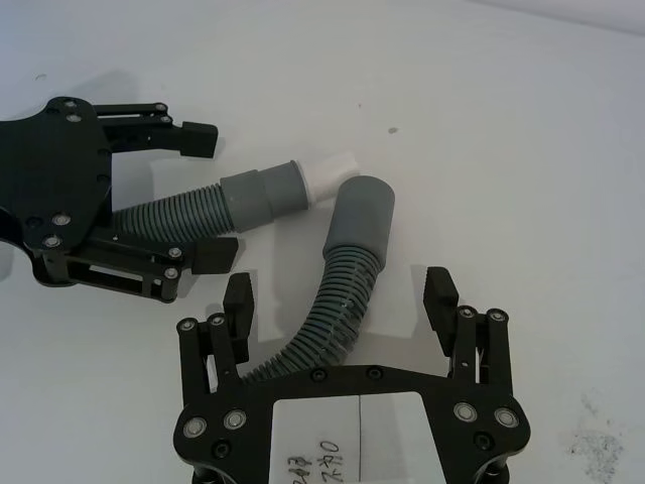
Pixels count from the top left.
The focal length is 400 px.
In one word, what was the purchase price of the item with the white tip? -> Unknown
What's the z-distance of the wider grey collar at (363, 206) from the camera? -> 0.144m.
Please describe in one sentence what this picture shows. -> Two black robotic grippers are positioned over a pale surface on which grey ribbed hoses lie, one of them with a white end piece.
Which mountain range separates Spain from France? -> The Pyrenees
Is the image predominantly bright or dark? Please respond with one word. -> Bright
